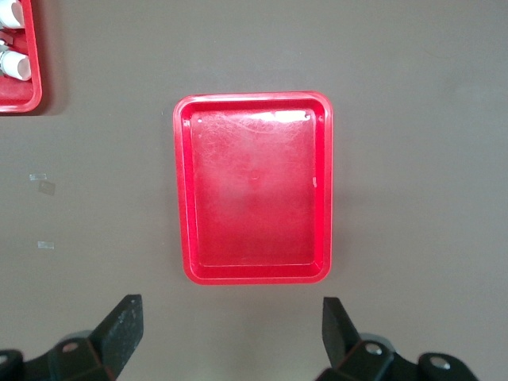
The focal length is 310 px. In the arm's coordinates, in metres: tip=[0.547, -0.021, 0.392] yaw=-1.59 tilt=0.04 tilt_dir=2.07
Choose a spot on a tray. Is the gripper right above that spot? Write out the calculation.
Tray: pixel (254, 190)
Spot straight below the gripper: (255, 194)
Offset right in the picture ≈ -0.002 m
Offset up in the picture ≈ 0.008 m
Picture right, in the arm's axes = (cos(yaw), sin(yaw)) = (cos(-1.59), sin(-1.59)) = (-0.019, -1.000)
Picture up, in the arm's axes = (-sin(yaw), cos(yaw)) = (1.000, -0.019)
Move = offset right × picture right + offset up × picture up = -0.002 × (-0.019, -1.000) + 0.008 × (1.000, -0.019) = (0.008, 0.002) m
Target = tip + move = (0.547, -0.021) + (0.008, 0.002) = (0.555, -0.019) m
Distance to move = √(0.008² + 0.002²) = 0.008 m
Lined up (within 0.02 m)? 0.008 < 0.02, so yes
